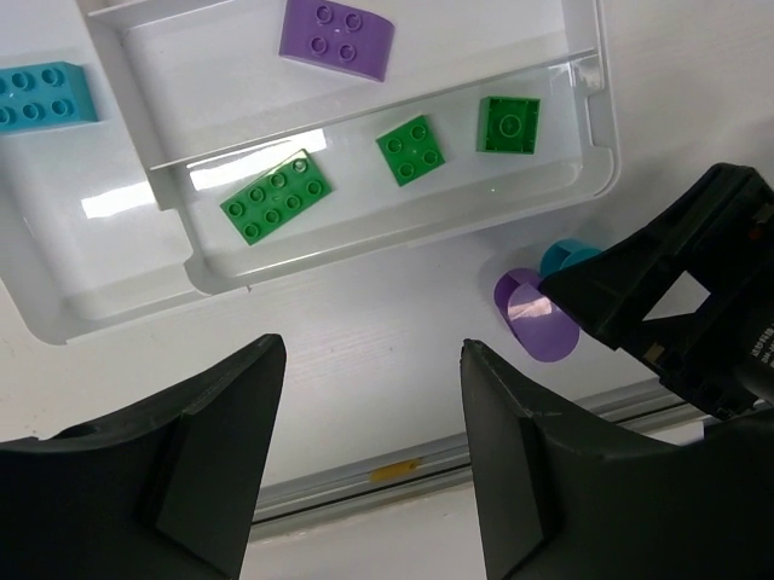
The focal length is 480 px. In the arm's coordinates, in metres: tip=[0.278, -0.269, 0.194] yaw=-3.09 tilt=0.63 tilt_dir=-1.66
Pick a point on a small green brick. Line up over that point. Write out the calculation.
Small green brick: at (294, 186)
Going straight down, the gripper lands at: (353, 254)
Gap right in the picture ~ -0.036 m
Gap up in the picture ~ 0.043 m
Picture right, in the arm's axes = (cos(yaw), sin(yaw)) = (cos(-3.09), sin(-3.09)) = (-0.999, -0.052)
Picture up, in the arm's axes = (-sin(yaw), cos(yaw)) = (0.052, -0.999)
Move = gap right * picture right + gap up * picture up = -0.036 * (-0.999, -0.052) + 0.043 * (0.052, -0.999) = (0.038, -0.041) m
Target = tip + move = (0.278, -0.269) + (0.038, -0.041) = (0.316, -0.310) m
Distance to move = sqrt(0.038**2 + (-0.041)**2) = 0.056 m
Lined up before the move (within 0.02 m)? 0.056 >= 0.02, so no
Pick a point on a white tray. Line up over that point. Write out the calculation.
White tray: at (116, 236)
Going straight down, the gripper lands at: (353, 254)
Gap right in the picture ~ -0.154 m
Gap up in the picture ~ 0.012 m
Picture right, in the arm's axes = (cos(yaw), sin(yaw)) = (cos(-3.09), sin(-3.09)) = (-0.999, -0.052)
Picture up, in the arm's axes = (-sin(yaw), cos(yaw)) = (0.052, -0.999)
Move = gap right * picture right + gap up * picture up = -0.154 * (-0.999, -0.052) + 0.012 * (0.052, -0.999) = (0.154, -0.004) m
Target = tip + move = (0.278, -0.269) + (0.154, -0.004) = (0.432, -0.273) m
Distance to move = sqrt(0.154**2 + (-0.004)**2) = 0.154 m
Lined up before the move (within 0.02 m)? 0.154 >= 0.02, so no
